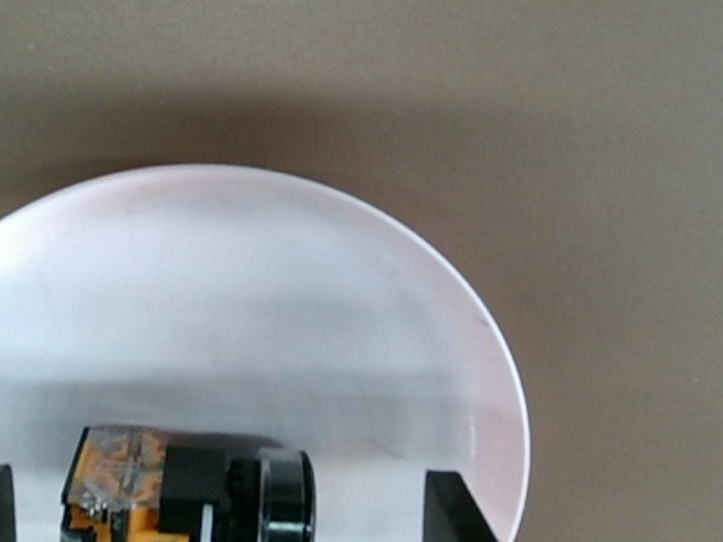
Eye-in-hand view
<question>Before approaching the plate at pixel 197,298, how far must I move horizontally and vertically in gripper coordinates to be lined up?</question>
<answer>1.0 centimeters left / 3.7 centimeters up</answer>
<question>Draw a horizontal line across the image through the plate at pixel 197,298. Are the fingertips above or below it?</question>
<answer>below</answer>
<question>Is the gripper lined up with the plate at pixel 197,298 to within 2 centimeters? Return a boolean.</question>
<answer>false</answer>
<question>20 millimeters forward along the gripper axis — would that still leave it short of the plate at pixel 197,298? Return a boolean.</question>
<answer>true</answer>
